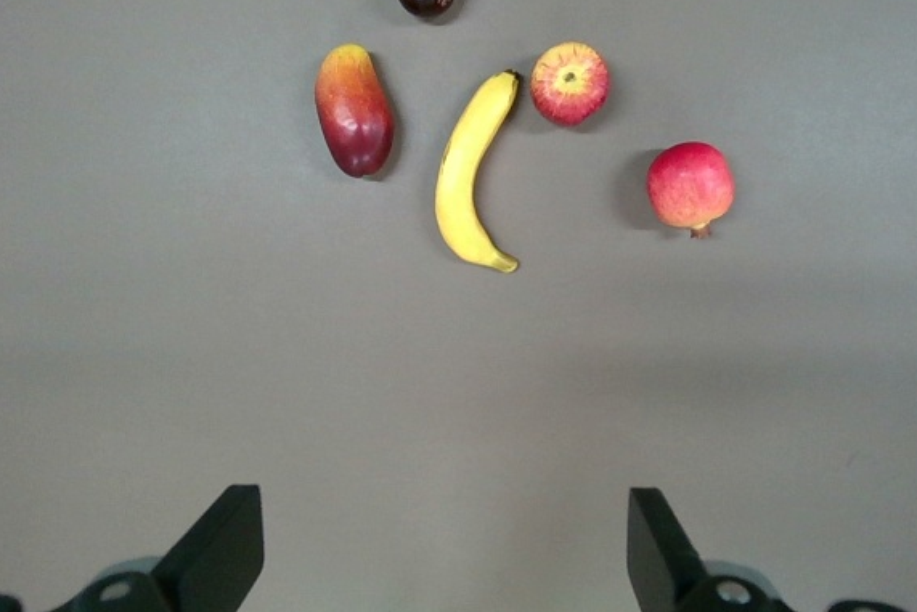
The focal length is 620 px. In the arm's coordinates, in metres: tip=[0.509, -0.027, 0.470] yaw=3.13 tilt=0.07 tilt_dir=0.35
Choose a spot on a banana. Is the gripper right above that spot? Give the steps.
Banana: pixel (463, 230)
Spot straight below the gripper: (503, 293)
Error right in the picture ≈ -0.036 m
Error up in the picture ≈ 0.066 m
Picture right, in the arm's axes = (cos(yaw), sin(yaw)) = (cos(3.13), sin(3.13)) = (-1.000, 0.012)
Picture up, in the arm's axes = (-sin(yaw), cos(yaw)) = (-0.012, -1.000)
Move = error right × picture right + error up × picture up = -0.036 × (-1.000, 0.012) + 0.066 × (-0.012, -1.000) = (0.035, -0.066) m
New position = tip + move = (0.509, -0.027) + (0.035, -0.066) = (0.544, -0.093) m
Length of the move = √(0.035² + (-0.066)²) = 0.075 m
Lined up (within 0.02 m)? 0.075 ≥ 0.02, so no
